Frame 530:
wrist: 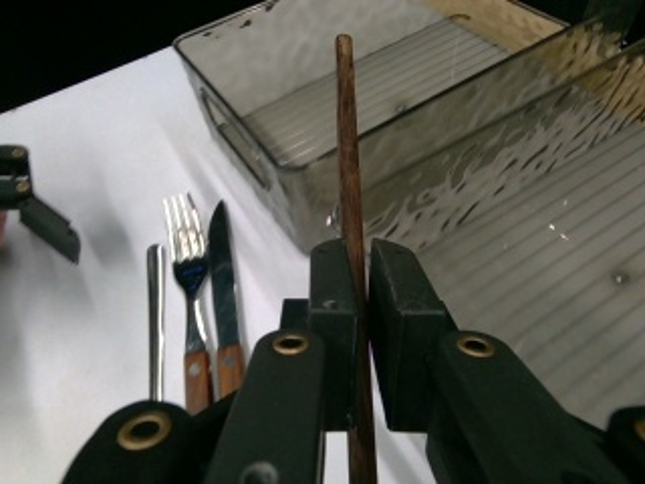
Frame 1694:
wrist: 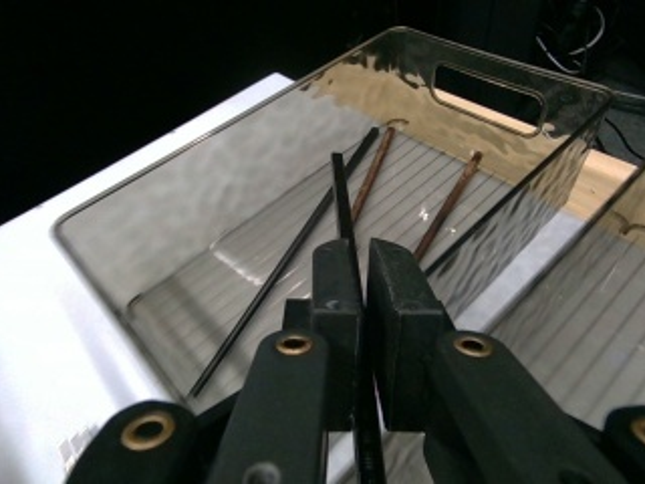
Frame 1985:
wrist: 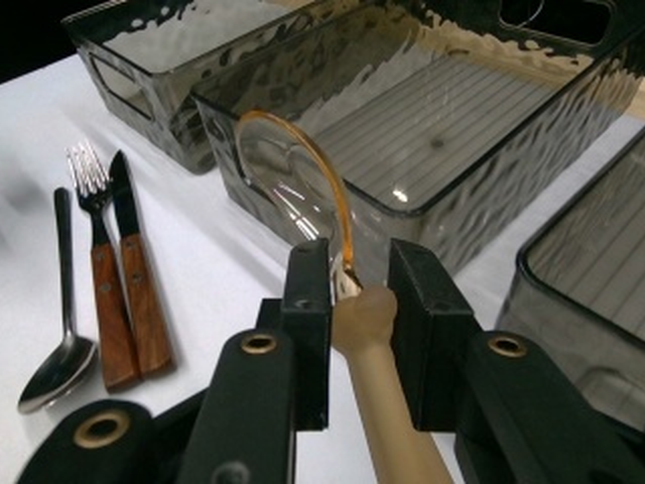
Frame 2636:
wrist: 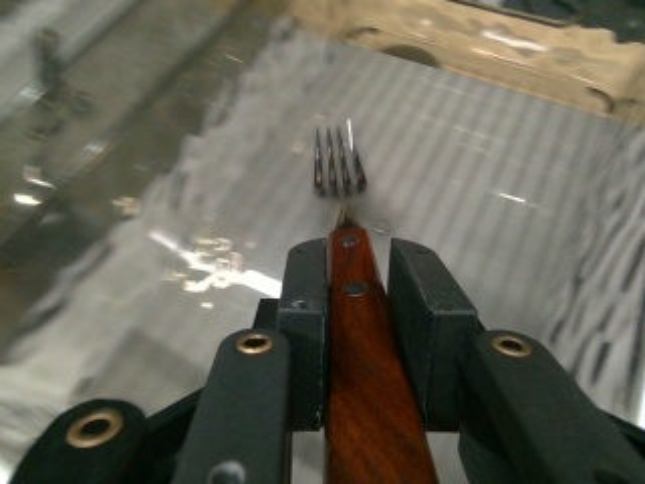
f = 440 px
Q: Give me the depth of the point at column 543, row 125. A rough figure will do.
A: 22 centimetres from the camera.
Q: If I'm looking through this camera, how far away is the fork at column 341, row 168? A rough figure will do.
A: It's roughly 22 centimetres from the lens.
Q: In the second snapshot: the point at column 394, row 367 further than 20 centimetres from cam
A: No
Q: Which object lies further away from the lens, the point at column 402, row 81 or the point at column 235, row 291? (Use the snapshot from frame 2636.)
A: The point at column 402, row 81 is deeper.
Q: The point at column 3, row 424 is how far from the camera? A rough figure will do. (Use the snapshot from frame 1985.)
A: It's roughly 20 centimetres from the lens.
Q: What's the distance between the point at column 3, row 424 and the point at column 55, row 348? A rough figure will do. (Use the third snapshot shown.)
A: ~4 centimetres
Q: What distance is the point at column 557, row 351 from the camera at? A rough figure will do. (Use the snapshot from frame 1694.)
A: Roughly 22 centimetres from the viewpoint.
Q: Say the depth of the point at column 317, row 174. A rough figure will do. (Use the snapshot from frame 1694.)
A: Roughly 33 centimetres from the viewpoint.
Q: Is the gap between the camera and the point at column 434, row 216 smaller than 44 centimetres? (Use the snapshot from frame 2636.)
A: Yes
